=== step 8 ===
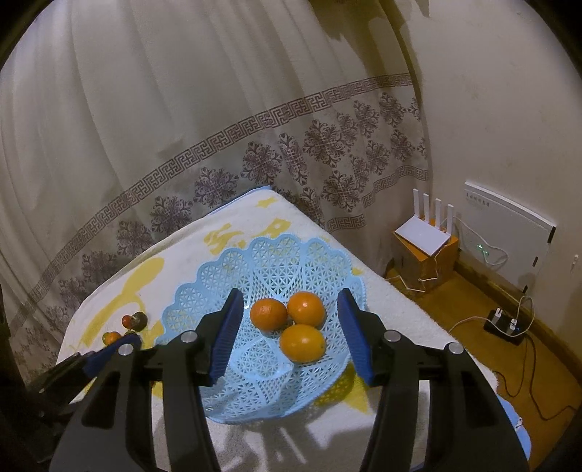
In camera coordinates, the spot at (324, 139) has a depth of fifty-seven centimetres.
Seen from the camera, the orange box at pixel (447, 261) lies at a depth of eighty centimetres.
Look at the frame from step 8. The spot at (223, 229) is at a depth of forty-five centimetres.
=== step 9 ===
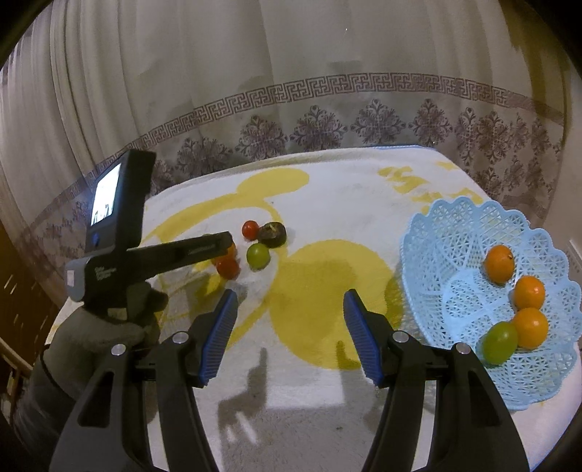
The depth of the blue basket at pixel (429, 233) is eighteen centimetres.
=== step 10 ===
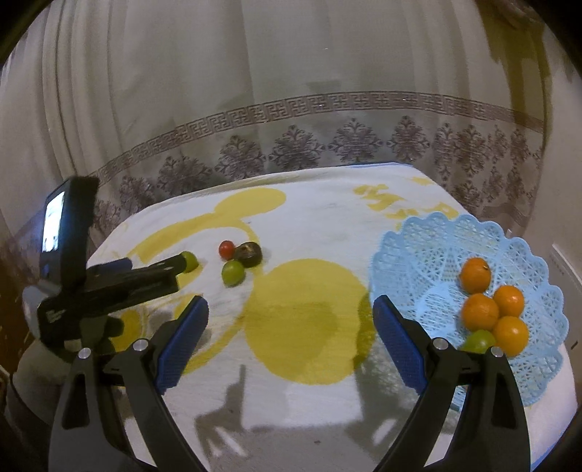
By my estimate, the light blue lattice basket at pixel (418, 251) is twenty-one centimetres from the camera.
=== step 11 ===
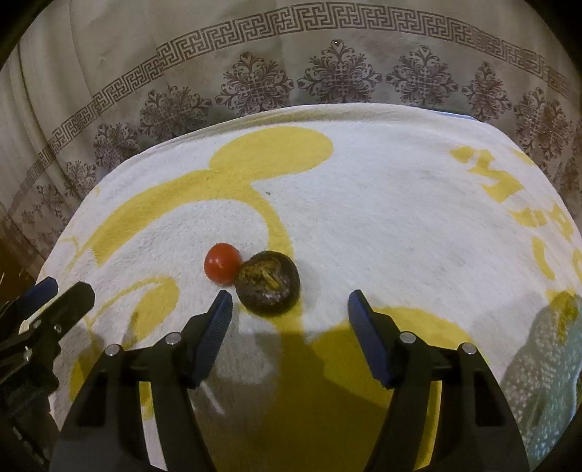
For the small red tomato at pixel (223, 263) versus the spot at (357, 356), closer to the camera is the spot at (357, 356).
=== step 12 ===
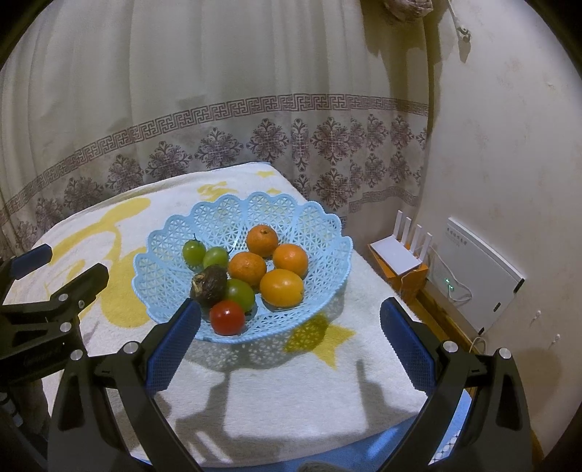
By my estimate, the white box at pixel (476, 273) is sixty-three centimetres from the camera.
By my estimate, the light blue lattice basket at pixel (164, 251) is twenty-three centimetres from the camera.
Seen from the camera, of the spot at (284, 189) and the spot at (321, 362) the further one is the spot at (284, 189).
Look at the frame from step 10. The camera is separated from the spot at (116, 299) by twelve centimetres.
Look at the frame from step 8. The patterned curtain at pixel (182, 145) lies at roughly fifty-two centimetres from the camera.
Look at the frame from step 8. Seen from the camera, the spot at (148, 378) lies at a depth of six centimetres.
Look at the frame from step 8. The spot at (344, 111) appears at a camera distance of sixty-two centimetres.
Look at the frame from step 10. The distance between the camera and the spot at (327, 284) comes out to twenty-four centimetres.
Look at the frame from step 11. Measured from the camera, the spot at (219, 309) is ten centimetres away.
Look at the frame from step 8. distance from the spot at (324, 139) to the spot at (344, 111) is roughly sixteen centimetres
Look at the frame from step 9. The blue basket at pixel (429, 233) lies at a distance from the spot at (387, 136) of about forty-three centimetres.
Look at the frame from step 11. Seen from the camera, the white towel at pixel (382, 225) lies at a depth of fifteen centimetres.
